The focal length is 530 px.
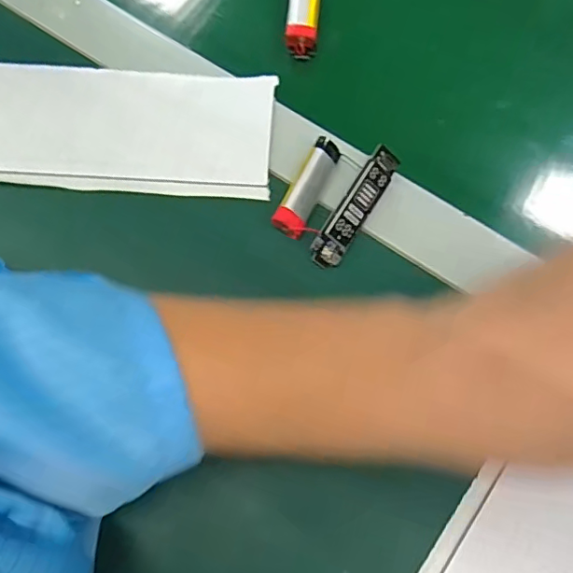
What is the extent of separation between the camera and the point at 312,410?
0.177 metres

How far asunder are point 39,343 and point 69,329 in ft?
0.034

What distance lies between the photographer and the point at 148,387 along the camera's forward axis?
0.173m

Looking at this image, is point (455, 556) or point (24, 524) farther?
point (455, 556)

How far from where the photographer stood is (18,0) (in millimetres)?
326

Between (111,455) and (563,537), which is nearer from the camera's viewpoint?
(111,455)

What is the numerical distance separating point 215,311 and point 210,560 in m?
0.115

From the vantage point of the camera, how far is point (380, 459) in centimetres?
18.7

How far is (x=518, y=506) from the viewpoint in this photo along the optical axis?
23.2 cm

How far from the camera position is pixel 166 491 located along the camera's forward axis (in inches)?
9.06

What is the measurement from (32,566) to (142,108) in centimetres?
23.0

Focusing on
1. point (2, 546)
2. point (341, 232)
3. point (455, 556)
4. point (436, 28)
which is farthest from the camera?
point (436, 28)

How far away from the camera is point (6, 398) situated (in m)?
0.155

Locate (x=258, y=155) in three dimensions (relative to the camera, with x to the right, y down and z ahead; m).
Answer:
(-0.015, -0.071, 0.290)

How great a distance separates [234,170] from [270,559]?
0.625ft

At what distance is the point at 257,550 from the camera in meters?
0.233

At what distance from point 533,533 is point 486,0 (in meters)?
0.609

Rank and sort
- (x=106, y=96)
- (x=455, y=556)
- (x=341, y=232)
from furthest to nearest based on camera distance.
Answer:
1. (x=106, y=96)
2. (x=341, y=232)
3. (x=455, y=556)

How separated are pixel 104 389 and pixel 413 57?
60.9 centimetres

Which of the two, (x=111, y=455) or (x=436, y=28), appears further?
(x=436, y=28)

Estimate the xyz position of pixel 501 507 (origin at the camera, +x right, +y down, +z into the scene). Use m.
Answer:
(0.093, 0.096, 0.232)

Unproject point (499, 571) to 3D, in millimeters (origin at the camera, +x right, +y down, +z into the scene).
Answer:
(90, 120, 225)

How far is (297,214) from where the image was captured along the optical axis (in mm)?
270
